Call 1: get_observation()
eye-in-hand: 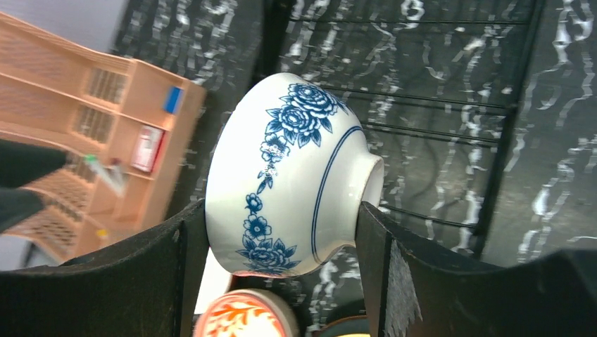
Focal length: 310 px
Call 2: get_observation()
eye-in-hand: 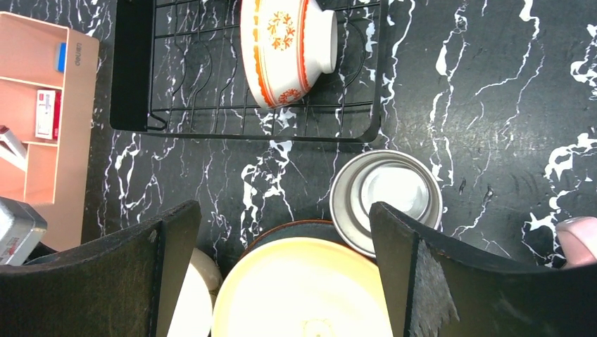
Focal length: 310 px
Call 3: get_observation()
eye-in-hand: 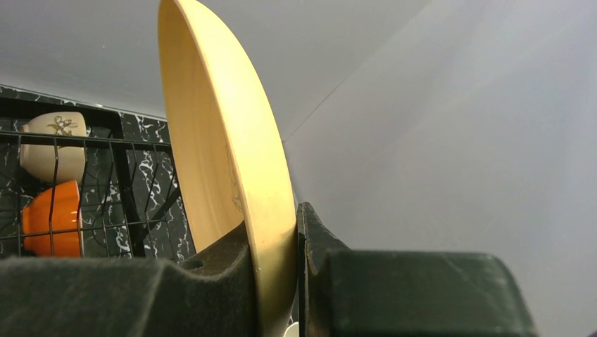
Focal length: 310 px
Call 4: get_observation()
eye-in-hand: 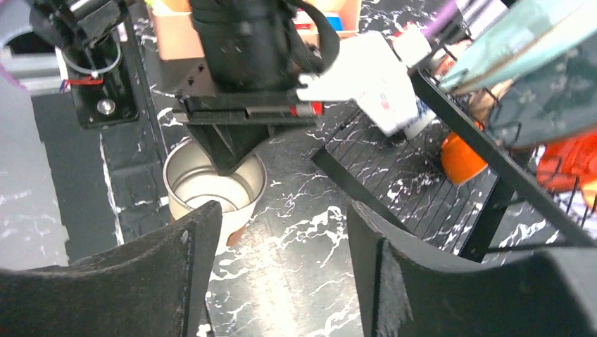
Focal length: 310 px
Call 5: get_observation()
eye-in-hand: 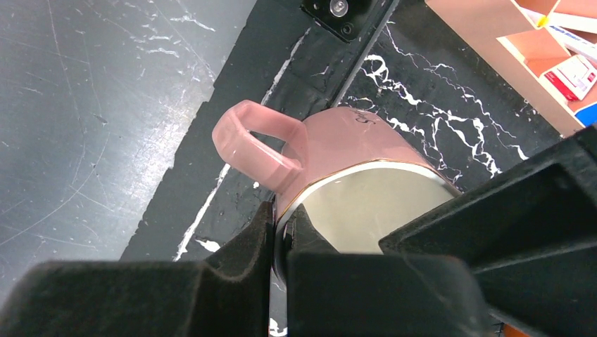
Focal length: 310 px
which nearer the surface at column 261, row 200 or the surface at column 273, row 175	The surface at column 273, row 175
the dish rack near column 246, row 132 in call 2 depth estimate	0.353 m
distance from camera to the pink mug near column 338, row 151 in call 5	0.123 m
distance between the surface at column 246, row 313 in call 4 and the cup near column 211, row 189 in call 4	0.192 m
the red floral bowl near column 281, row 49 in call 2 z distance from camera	0.221 m
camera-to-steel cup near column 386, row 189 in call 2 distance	0.239 m
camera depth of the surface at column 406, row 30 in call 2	0.285 m
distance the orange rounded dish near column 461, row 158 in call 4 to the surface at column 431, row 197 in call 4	0.088 m
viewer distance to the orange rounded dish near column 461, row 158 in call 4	0.471 m
